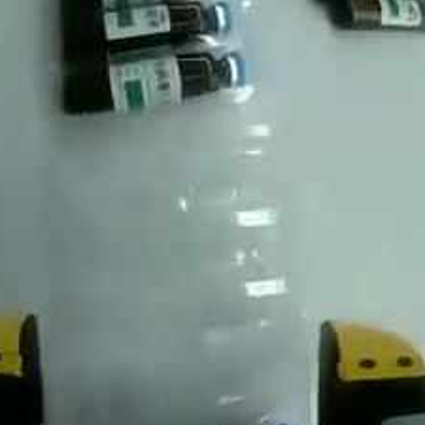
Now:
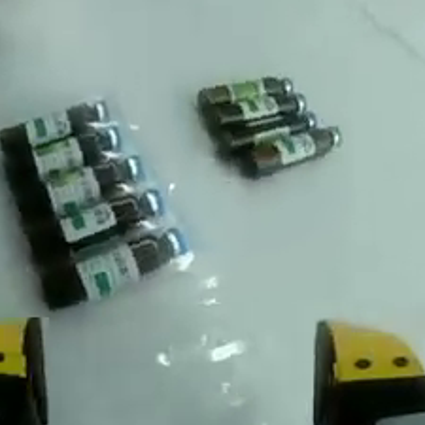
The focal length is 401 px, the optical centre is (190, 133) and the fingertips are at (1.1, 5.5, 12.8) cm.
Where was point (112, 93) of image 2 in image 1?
out of view
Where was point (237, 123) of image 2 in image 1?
out of view
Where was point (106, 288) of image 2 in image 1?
[139, 101]
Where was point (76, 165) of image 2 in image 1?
out of view
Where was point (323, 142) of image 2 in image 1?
out of view
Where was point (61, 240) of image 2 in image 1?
[100, 38]
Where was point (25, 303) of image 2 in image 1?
[43, 105]
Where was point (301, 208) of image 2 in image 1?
[388, 75]
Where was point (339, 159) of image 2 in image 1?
out of view
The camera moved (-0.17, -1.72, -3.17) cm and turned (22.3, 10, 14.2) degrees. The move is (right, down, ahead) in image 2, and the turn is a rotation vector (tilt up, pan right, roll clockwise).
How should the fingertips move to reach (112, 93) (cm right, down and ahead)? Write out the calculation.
In image 1: out of view, so can't triangulate
Estimated depth ≈ 28.0 cm
Right of the camera ≈ -5.6 cm
Down from the camera ≈ -2.8 cm
From the fingertips = (right, down, depth) - fingertips = (-5.6, -2.8, 28.0) - (1.1, 5.5, 12.8) = (-6.7, -8.3, 15.2) cm
Between the fingers? no
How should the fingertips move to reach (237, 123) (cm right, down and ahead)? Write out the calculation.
In image 1: out of view, so can't triangulate
Estimated depth ≈ 24.8 cm
Right of the camera = (x - centre x) × depth / focal length = (237 - 190) × 24.8 / 401 = 2.9 cm
Down from the camera = (y - centre y) × depth / focal length = (123 - 133) × 24.8 / 401 = -0.6 cm
From the fingertips = (right, down, depth) - fingertips = (2.9, -0.6, 24.8) - (1.1, 5.5, 12.8) = (1.8, -6.1, 12.0) cm
Between the fingers? no
